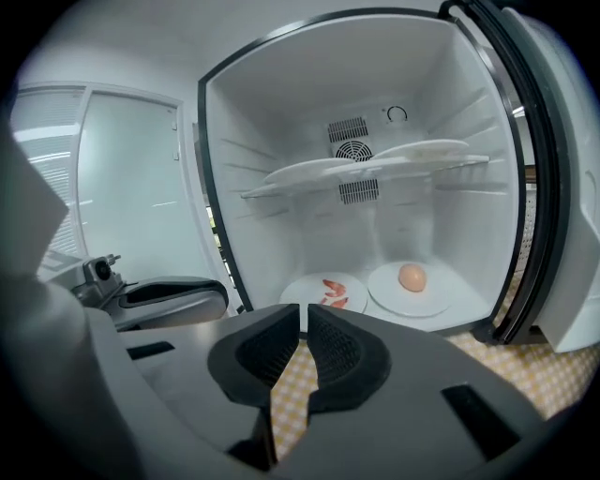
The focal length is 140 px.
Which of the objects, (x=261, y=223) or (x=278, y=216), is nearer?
(x=261, y=223)

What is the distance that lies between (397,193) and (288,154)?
0.273 m

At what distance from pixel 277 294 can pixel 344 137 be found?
365 mm

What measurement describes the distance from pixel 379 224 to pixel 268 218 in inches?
9.75

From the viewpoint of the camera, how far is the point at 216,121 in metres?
0.152

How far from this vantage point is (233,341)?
4.9 cm

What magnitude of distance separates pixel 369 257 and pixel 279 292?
231mm

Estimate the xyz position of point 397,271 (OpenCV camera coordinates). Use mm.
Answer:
(190, 68, 246)

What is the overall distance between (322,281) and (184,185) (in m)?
1.540

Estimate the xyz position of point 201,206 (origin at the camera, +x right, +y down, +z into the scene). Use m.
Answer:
(-0.978, -0.294, 1.191)

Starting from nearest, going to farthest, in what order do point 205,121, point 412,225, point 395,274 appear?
point 205,121, point 395,274, point 412,225

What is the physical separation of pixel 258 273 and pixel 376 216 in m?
0.279

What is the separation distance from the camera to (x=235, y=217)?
19.0 cm

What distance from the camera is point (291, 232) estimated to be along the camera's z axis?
339 millimetres

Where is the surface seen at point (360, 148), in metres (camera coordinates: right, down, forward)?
(0.126, -0.191, 0.264)

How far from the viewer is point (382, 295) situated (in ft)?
0.662

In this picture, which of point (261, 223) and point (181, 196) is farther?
point (181, 196)

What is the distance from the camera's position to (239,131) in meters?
0.193

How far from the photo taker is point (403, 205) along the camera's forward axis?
0.906 feet

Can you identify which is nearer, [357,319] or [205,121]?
[357,319]

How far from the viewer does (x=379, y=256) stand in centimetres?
32.5

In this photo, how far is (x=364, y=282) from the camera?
28.7cm

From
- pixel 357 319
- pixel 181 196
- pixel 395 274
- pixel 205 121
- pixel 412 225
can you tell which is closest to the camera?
pixel 357 319
